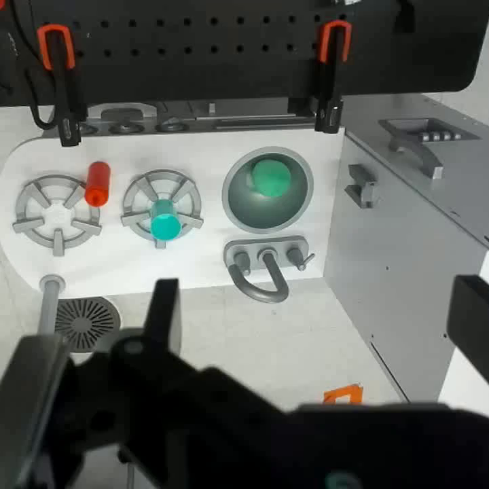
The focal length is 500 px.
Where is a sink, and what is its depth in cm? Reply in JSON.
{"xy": [264, 212], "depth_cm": 91.4}
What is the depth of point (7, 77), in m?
0.48
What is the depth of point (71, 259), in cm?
89.1
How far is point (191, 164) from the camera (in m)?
0.84
